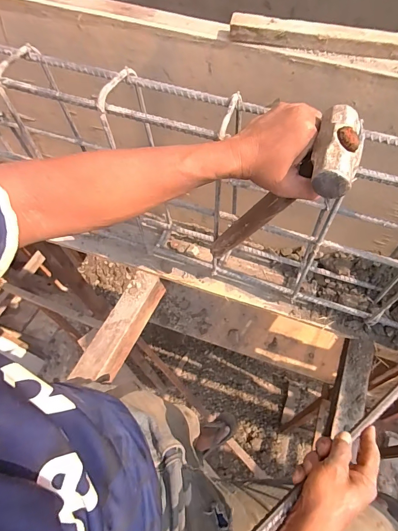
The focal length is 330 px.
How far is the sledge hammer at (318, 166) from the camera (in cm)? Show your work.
Opposite edges: (348, 105), (216, 258)
Physical span parallel to the image plane ≈ 27.2 cm
Span in the image = √((348 − 216)² + (258 − 105)²) = 202 px
Depth = focal length × physical span ÷ span in the image = 330 × 27.2 ÷ 202 = 44.4 cm
